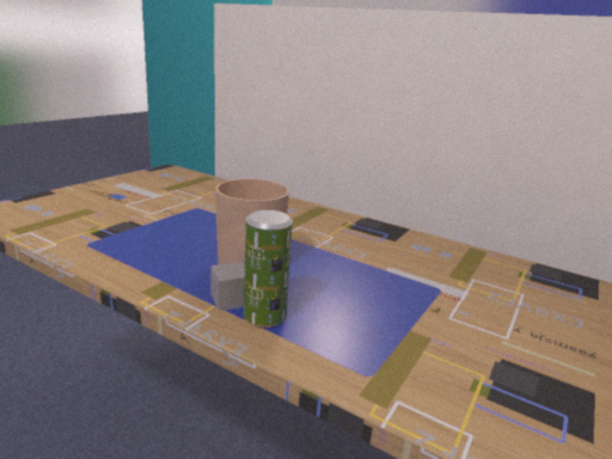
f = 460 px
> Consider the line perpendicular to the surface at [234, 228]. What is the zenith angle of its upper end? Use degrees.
88
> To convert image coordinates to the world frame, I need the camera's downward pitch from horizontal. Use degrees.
22
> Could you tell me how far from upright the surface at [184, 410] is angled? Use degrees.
90
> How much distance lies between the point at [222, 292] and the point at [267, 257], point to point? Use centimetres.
10
